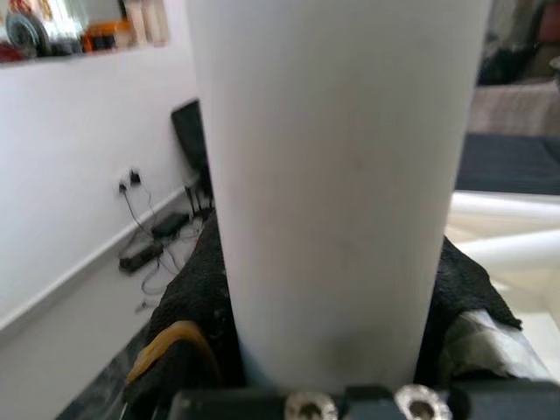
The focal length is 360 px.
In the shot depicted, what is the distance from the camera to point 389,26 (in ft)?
0.149

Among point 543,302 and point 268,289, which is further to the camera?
point 543,302

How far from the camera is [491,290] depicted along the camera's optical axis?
67 mm

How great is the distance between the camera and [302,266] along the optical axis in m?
0.061

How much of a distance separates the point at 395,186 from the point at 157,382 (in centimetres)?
5.4

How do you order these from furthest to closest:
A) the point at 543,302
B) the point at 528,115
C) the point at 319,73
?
the point at 528,115 → the point at 543,302 → the point at 319,73

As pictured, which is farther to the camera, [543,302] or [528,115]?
[528,115]

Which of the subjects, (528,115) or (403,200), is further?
(528,115)

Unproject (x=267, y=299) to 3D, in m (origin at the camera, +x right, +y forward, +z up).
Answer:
(-0.003, 0.061, -0.016)

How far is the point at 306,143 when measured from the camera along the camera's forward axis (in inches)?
2.05

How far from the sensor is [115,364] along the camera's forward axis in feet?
0.875

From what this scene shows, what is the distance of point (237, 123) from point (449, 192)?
0.127ft

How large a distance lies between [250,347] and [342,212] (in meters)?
0.029

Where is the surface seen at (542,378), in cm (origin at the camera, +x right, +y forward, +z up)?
(4.6, 6.3, -3.0)

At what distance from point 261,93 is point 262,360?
1.75 inches

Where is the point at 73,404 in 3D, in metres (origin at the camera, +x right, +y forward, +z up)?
(-0.144, 0.243, -0.135)

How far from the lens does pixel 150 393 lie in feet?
0.209

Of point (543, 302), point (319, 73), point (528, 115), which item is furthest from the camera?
point (528, 115)

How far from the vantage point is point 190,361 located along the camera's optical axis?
0.208ft

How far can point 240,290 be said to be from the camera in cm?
6.1

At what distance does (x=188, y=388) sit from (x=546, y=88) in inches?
41.91

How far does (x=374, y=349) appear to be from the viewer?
6.1 cm

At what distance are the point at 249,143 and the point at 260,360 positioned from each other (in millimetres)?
37
